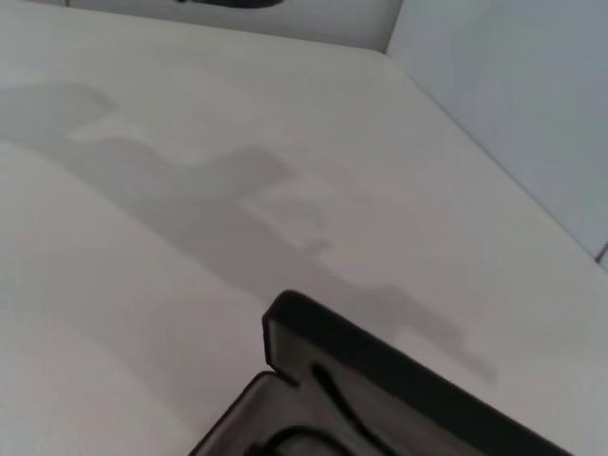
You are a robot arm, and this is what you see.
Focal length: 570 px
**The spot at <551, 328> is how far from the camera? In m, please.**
0.377

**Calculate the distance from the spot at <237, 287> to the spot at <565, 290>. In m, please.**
0.244

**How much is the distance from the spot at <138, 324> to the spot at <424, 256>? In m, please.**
0.201

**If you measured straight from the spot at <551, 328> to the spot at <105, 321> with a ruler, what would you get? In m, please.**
0.274

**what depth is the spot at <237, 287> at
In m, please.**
0.320

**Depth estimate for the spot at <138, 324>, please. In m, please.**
0.281

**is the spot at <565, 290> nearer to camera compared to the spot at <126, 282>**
nope

